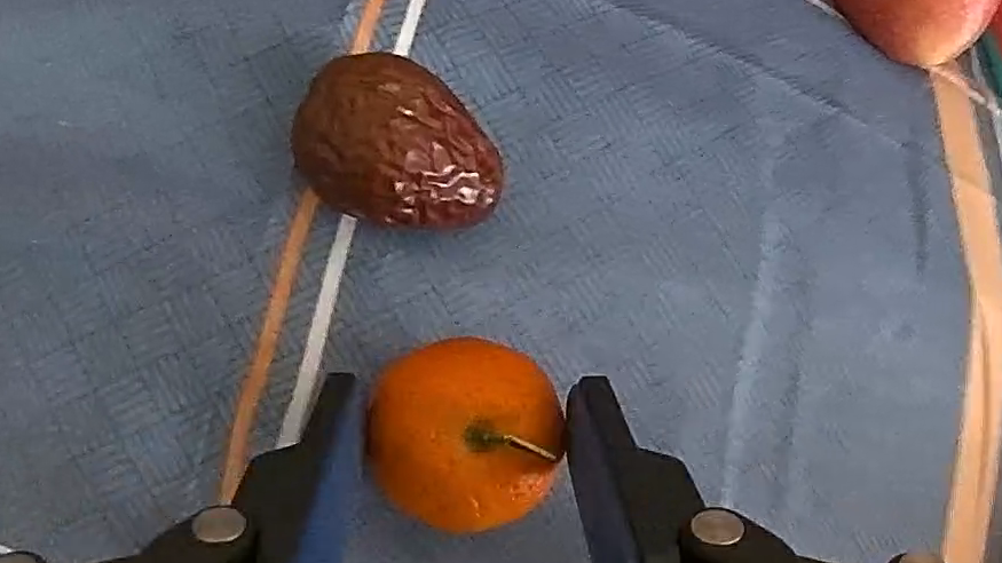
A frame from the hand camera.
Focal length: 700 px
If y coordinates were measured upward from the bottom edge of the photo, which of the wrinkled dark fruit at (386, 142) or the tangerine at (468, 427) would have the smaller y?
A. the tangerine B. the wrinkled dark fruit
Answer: A.
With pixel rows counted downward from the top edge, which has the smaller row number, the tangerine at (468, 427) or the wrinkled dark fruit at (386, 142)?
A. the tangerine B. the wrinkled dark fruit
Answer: B.
